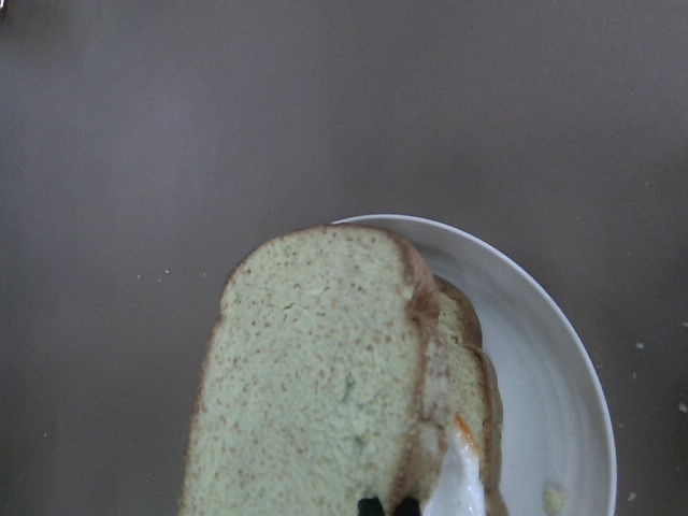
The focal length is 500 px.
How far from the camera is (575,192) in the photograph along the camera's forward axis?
0.223 meters

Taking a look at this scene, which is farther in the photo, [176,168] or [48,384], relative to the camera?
[48,384]

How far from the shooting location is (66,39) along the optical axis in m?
0.461

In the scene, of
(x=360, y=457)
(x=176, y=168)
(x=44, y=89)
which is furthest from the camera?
(x=44, y=89)

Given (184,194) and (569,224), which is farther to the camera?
(184,194)

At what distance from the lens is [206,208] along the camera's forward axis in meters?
0.343

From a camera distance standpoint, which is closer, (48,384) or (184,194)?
(184,194)

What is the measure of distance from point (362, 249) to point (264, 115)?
0.198m

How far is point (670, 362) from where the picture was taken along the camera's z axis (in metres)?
0.199

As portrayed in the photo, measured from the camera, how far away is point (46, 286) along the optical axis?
43.1 cm

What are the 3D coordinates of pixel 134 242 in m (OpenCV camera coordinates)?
(-0.159, -0.011, 0.378)

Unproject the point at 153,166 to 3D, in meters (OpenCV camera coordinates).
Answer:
(-0.145, -0.069, 0.377)

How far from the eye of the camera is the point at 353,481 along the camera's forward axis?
13.4 centimetres

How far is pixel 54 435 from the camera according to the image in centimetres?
40.3

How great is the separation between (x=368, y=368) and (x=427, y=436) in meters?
0.025

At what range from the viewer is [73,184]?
428 mm

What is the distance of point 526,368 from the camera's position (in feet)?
0.716

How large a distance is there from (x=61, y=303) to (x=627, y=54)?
43.3 centimetres

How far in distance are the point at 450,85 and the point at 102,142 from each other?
300 mm

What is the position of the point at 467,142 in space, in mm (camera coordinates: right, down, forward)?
(62, -58, 252)

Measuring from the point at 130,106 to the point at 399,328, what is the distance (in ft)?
1.143

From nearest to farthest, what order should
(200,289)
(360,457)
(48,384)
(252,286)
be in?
(360,457), (252,286), (200,289), (48,384)

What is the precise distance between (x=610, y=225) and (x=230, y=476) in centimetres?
18.2
